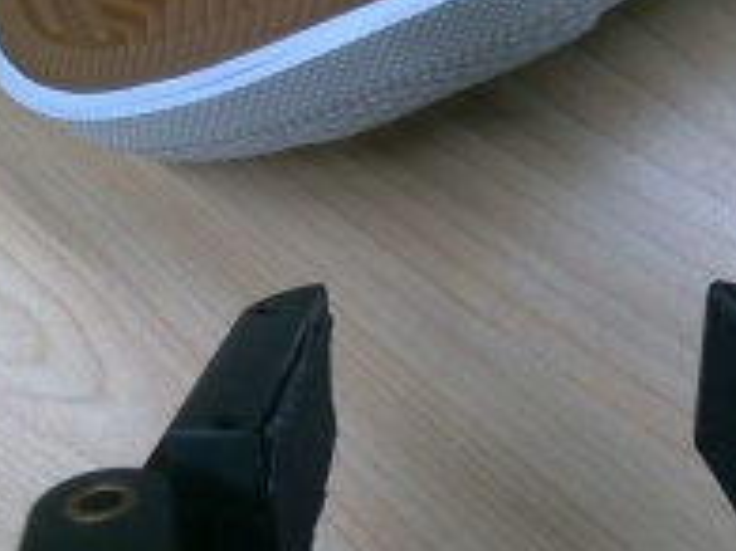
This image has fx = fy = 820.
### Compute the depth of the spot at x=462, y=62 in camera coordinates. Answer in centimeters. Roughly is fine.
Approximately 12 centimeters.

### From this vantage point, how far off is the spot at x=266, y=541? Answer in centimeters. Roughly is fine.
Approximately 7 centimeters.

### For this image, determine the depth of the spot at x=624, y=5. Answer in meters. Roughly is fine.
Approximately 0.17 meters.

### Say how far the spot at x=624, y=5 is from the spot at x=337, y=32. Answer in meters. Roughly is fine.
Approximately 0.08 meters.

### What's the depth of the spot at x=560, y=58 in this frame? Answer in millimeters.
Approximately 168 millimeters.

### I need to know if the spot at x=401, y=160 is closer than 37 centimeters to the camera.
Yes.

